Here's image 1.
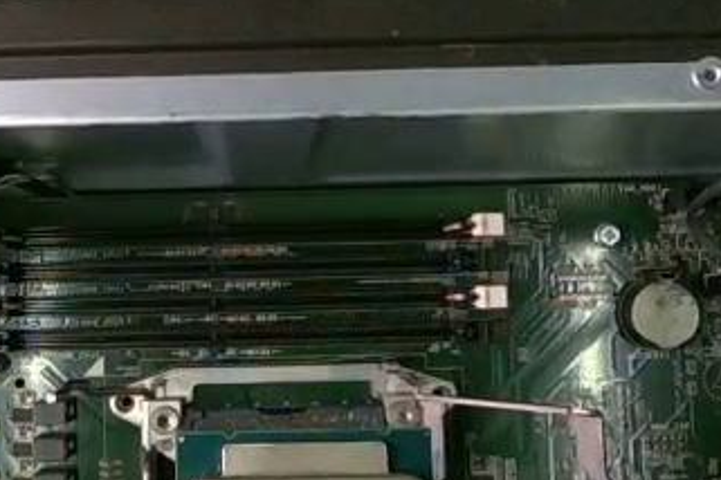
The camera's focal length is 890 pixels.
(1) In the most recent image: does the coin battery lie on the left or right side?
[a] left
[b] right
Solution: [b]
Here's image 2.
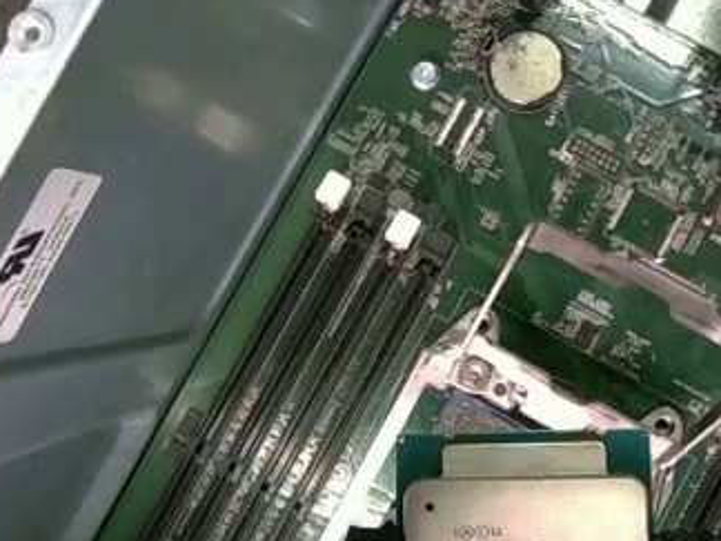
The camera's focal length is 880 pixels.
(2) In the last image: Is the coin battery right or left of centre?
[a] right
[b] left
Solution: [a]
